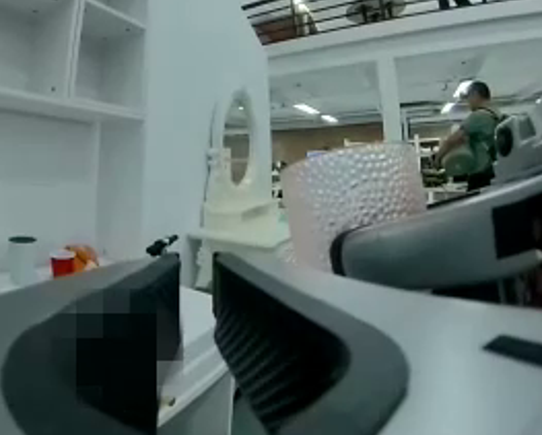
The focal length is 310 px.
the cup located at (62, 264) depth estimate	76.9cm
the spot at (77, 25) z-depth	60.2cm
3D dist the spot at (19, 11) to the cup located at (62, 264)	78.4cm
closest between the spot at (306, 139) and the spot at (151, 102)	the spot at (151, 102)
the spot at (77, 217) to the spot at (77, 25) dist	65.7cm
